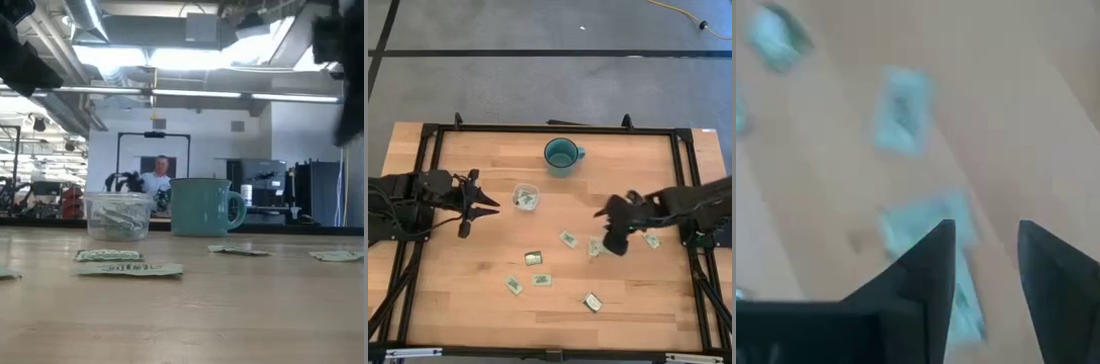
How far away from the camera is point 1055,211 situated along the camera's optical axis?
0.206 m

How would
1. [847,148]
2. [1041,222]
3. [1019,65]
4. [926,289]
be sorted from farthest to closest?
1. [847,148]
2. [1019,65]
3. [1041,222]
4. [926,289]

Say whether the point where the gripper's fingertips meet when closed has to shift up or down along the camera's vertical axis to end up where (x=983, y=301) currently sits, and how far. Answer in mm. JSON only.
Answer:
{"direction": "down", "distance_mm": 59}

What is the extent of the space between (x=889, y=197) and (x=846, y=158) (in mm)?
44

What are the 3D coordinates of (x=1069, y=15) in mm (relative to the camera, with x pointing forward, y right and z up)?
(225, 109, 120)

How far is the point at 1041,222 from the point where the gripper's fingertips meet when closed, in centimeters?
11.6

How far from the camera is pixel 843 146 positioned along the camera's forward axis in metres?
0.248

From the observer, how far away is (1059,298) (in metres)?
0.067

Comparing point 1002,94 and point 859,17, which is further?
point 859,17

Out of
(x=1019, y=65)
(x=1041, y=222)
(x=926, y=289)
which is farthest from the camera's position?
(x=1019, y=65)

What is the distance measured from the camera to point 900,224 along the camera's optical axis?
22.8 centimetres

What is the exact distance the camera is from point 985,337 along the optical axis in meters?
0.204

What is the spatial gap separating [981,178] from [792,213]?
13.8cm

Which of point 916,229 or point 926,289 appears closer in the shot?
point 926,289

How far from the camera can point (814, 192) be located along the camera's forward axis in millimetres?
248

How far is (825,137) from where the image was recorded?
0.253 meters

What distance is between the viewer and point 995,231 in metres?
0.213

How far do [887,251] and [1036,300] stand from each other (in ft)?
0.511

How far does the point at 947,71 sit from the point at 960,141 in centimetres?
5.4

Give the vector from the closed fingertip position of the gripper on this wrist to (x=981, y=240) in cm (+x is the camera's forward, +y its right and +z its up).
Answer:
(10.7, 1.9, -2.1)

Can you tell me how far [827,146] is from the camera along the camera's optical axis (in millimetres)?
251

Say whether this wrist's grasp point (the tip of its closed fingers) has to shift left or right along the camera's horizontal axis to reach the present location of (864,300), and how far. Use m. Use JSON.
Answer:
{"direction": "left", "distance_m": 0.032}

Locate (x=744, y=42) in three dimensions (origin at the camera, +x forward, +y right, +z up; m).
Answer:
(0.284, -0.141, 0.114)

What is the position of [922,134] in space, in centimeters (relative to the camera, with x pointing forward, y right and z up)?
(23.5, 0.4, 3.4)

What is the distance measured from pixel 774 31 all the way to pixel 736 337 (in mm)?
293

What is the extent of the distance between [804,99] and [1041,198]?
191 millimetres

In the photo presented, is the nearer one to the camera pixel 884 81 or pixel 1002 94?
pixel 1002 94
